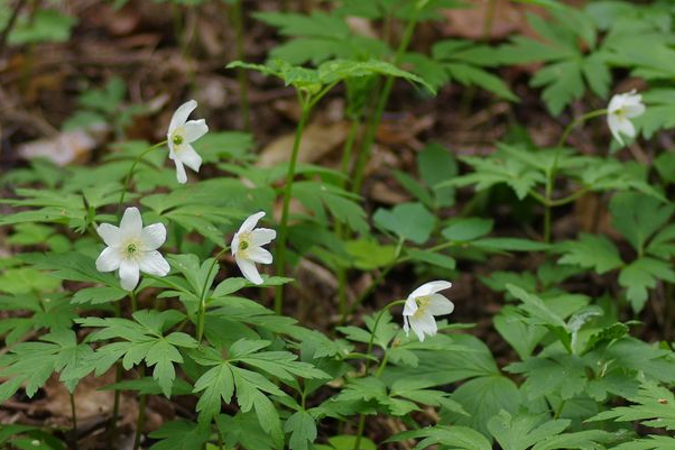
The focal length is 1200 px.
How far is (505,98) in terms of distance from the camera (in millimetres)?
4345

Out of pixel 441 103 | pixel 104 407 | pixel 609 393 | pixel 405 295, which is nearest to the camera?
pixel 609 393

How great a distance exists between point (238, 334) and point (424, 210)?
37.8 inches

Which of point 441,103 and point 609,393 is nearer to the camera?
point 609,393

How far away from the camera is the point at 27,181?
3.92 metres

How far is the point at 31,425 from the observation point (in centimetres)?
321

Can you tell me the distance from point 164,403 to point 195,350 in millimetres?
729

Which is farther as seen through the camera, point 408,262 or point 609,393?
point 408,262

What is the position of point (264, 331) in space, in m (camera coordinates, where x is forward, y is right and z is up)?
(3.05, -0.19, -0.27)

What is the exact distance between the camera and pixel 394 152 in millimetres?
4522

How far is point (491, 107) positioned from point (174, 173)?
1695mm

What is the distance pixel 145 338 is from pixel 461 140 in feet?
7.27

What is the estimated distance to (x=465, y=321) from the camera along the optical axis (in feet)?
13.1

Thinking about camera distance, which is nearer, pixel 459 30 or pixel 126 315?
pixel 126 315

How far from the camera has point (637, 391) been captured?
2.86 metres

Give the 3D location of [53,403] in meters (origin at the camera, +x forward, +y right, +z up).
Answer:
(3.45, -0.83, -0.52)

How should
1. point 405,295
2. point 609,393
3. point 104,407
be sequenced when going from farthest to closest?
point 405,295 > point 104,407 > point 609,393

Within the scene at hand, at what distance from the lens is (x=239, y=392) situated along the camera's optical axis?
2.62m

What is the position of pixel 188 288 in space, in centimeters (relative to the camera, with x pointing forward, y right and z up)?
(284, -36, -15)

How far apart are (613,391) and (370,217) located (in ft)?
5.05

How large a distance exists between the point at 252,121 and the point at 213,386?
2.20 m

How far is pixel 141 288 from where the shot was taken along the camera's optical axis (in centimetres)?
293

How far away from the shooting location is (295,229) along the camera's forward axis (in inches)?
137
